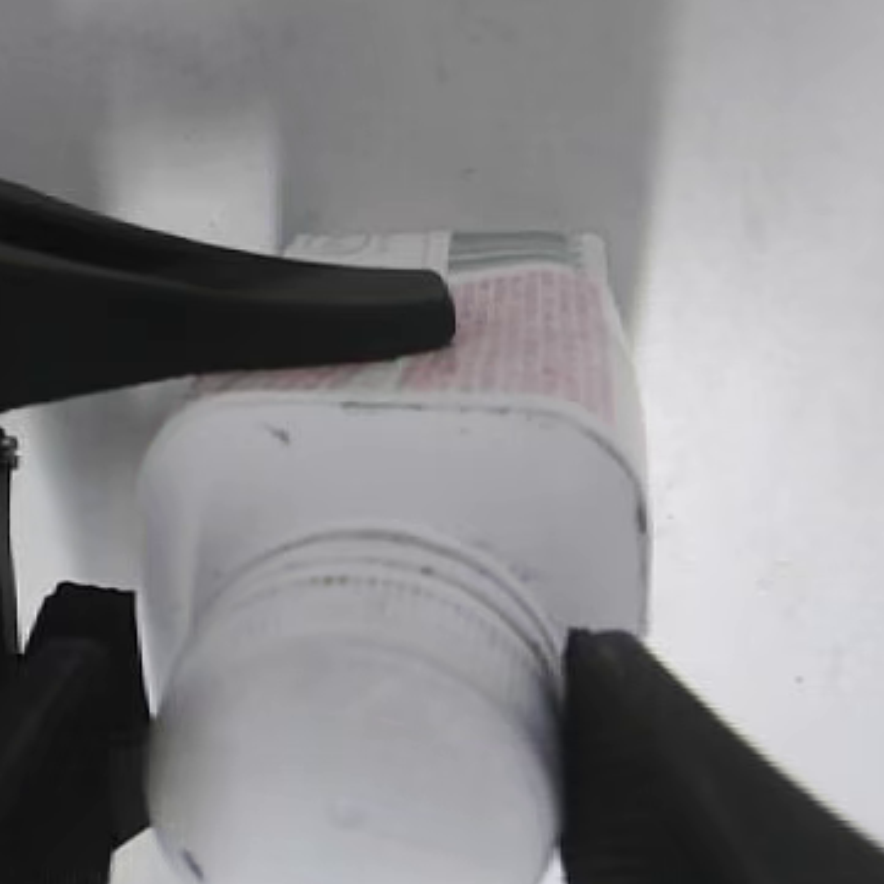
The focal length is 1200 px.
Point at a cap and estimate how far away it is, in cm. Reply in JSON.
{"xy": [356, 789], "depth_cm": 9.5}
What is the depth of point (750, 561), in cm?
23.3
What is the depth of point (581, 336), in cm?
13.7
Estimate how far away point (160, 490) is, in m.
0.116
